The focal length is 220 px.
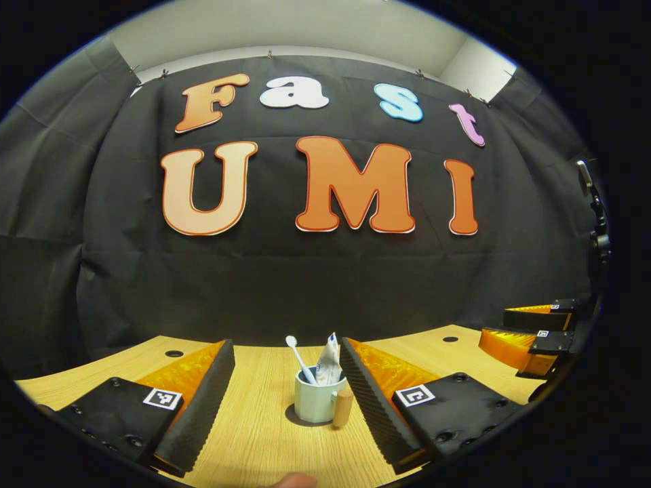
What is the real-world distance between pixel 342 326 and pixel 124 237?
0.719 metres

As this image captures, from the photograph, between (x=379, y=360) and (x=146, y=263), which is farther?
(x=146, y=263)

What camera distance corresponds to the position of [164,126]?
473 millimetres

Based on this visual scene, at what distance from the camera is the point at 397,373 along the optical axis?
8.7cm

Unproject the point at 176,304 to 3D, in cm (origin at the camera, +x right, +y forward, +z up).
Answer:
(-41.1, 48.3, -19.8)

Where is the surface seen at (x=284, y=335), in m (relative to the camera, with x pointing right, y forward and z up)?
(-0.106, 0.553, -0.292)

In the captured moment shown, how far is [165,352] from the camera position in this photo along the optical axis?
40.9cm

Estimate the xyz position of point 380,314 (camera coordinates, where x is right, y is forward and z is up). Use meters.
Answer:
(0.173, 0.613, -0.236)

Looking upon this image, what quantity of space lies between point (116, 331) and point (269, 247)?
1.966 feet

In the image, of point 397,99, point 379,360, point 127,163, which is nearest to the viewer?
point 379,360

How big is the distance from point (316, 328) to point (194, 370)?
53.5cm

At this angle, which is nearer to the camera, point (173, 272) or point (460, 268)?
point (173, 272)

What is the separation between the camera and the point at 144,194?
18.51 inches

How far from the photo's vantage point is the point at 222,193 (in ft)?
1.685

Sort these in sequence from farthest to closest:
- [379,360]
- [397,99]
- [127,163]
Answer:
[397,99], [127,163], [379,360]

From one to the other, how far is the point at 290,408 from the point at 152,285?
1.720 feet

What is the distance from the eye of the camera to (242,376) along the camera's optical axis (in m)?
0.387

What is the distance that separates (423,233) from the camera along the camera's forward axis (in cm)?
62.8

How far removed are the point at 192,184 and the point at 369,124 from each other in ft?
1.891

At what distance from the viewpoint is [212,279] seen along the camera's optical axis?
506mm

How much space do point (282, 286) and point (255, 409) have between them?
0.354 m

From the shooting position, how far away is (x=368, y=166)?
0.573 m

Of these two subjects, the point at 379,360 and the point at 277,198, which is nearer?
the point at 379,360
